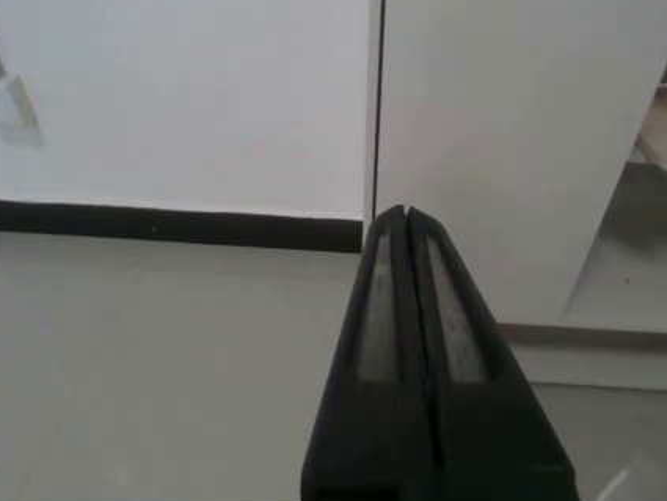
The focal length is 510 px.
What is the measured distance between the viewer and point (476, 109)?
0.41 m

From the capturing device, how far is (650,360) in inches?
25.91

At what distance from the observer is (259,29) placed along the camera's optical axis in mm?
628

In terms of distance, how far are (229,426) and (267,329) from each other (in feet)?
0.47

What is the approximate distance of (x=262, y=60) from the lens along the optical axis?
0.65m

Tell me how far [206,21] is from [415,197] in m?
0.36

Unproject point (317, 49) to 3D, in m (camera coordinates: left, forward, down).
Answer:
(0.018, 0.637, -0.249)

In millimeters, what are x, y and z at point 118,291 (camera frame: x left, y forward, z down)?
(320, 788, 61)

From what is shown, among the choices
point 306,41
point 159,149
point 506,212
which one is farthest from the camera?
point 159,149

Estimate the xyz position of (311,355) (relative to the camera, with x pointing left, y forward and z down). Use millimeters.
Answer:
(28, 700, 143)

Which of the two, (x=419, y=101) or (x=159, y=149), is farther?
(x=159, y=149)

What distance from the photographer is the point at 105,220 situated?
0.83m

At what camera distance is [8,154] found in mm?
785

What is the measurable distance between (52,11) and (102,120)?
143 mm

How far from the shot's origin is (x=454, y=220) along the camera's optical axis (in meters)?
0.49

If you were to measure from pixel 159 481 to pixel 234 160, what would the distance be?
426 millimetres

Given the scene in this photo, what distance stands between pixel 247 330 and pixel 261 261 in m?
0.13

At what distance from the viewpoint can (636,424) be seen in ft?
2.05

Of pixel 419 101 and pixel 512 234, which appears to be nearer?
pixel 419 101

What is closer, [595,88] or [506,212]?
[595,88]

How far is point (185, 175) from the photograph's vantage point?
776mm

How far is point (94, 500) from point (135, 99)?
494 millimetres

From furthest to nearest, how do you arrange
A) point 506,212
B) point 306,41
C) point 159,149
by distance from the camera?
point 159,149
point 306,41
point 506,212
